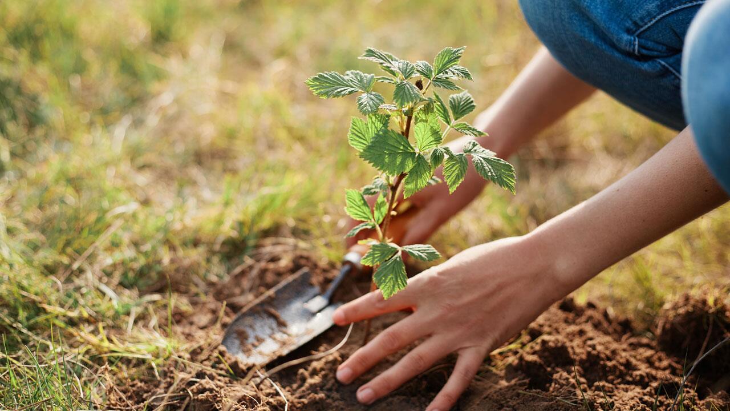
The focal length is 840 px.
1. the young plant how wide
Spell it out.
one hundred seventy-nine millimetres
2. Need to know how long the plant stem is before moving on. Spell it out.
one hundred ninety-eight millimetres
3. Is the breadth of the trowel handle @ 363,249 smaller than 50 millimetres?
yep
